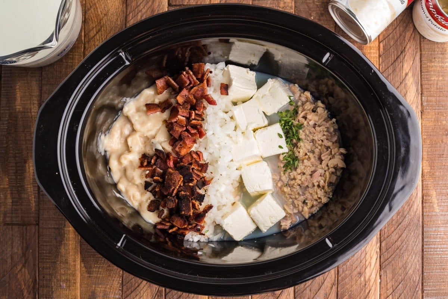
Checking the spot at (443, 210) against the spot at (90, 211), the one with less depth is the spot at (90, 211).
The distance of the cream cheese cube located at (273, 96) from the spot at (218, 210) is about 14.6 cm.
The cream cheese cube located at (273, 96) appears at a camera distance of 50.5 cm.
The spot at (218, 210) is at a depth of 49.8 cm.
